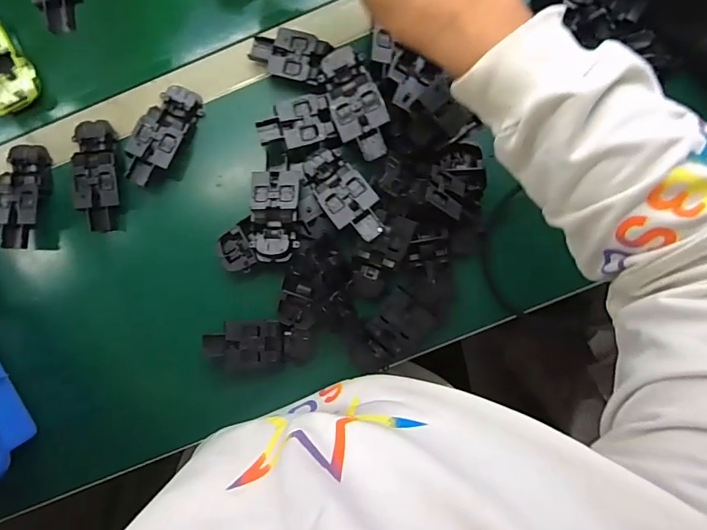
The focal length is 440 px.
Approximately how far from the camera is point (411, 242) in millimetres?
407

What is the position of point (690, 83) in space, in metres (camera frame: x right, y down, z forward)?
(0.302, -0.164, 0.426)

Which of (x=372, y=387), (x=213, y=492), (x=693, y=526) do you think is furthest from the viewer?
(x=372, y=387)

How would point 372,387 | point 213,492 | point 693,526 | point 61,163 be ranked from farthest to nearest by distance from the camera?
point 61,163 > point 372,387 > point 213,492 > point 693,526

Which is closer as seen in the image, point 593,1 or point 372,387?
point 372,387

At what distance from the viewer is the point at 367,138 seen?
389 mm

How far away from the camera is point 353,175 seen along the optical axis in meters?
0.390

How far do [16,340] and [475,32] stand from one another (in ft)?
1.576

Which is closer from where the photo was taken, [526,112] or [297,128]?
[526,112]

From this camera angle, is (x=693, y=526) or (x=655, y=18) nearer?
(x=693, y=526)

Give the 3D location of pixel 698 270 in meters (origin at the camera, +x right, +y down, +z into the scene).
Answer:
(0.183, 0.003, 0.253)

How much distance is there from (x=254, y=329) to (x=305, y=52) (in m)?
0.256

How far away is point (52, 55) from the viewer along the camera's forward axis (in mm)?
406

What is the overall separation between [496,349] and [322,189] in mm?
855

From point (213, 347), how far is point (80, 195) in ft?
0.618

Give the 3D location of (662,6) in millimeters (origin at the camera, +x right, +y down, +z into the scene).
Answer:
(266, -224, 408)

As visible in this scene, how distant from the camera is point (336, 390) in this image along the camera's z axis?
1.269 feet

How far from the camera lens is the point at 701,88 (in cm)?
42.3

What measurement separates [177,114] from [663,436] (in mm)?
428

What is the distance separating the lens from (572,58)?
0.266 m

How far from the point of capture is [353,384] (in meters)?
0.382

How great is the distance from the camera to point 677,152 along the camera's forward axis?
247 millimetres

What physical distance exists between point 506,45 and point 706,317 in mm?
178
